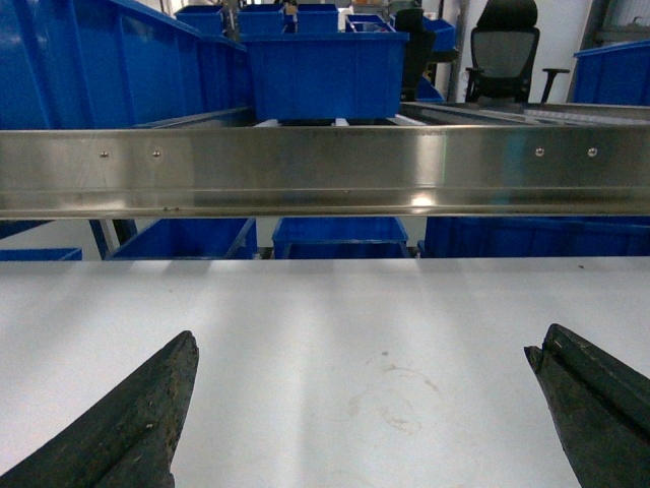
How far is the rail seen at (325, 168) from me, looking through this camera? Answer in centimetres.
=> 45.2 centimetres
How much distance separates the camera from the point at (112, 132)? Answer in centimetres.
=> 42.7 centimetres
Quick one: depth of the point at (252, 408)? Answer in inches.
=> 13.4 inches
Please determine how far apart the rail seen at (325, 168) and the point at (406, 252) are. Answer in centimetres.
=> 72.7 centimetres
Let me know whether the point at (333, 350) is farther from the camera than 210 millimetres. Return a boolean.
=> True
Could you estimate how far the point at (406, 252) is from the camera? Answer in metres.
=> 1.141 metres
